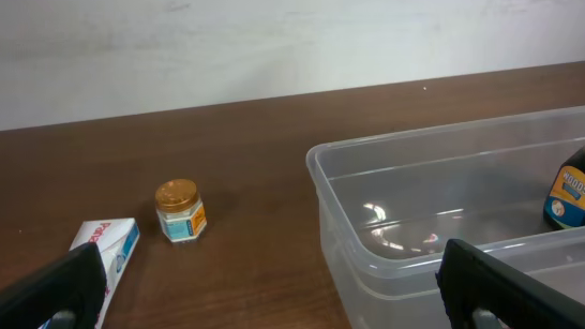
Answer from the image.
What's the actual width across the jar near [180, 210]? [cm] about 4cm
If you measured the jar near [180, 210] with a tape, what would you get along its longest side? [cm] about 6cm
